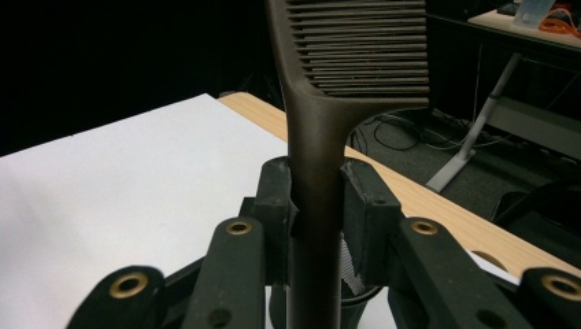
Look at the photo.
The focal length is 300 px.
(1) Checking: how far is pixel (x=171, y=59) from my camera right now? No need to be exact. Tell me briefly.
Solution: Depth: 1.3 metres.
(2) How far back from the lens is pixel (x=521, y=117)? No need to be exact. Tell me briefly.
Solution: Maybe 1.3 metres.
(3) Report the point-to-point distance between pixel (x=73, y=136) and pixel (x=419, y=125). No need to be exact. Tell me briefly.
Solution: 1.8 metres
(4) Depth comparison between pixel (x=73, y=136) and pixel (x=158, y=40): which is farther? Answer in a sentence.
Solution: Pixel (x=158, y=40) is deeper.
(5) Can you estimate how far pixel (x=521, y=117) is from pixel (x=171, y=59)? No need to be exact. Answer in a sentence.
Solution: I'd say 1.6 metres.
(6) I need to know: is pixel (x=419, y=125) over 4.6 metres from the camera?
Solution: No
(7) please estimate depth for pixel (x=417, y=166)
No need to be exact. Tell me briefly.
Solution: Approximately 1.6 metres.
